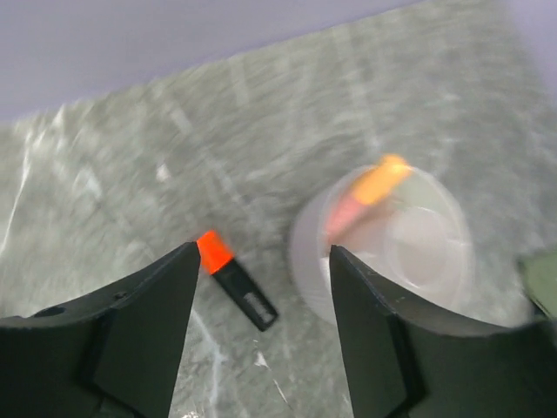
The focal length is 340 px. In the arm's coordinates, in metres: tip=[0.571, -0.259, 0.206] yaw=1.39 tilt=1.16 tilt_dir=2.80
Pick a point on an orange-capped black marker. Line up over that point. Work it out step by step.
Orange-capped black marker: pixel (219, 261)
Spot straight below the gripper: (205, 274)
Error right in the picture ≈ 0.011 m
Error up in the picture ≈ 0.010 m
Picture right, in the arm's axes = (cos(yaw), sin(yaw)) = (cos(1.39), sin(1.39)) = (0.180, 0.984)
Picture up, in the arm's axes = (-sin(yaw), cos(yaw)) = (-0.984, 0.180)
Move = error right × picture right + error up × picture up = 0.011 × (0.180, 0.984) + 0.010 × (-0.984, 0.180) = (-0.008, 0.013) m
New position = tip + move = (0.571, -0.259) + (-0.008, 0.013) = (0.563, -0.246) m
Distance to move = √((-0.008)² + 0.013²) = 0.015 m
Already lined up (within 0.02 m)? 0.015 < 0.02, so yes
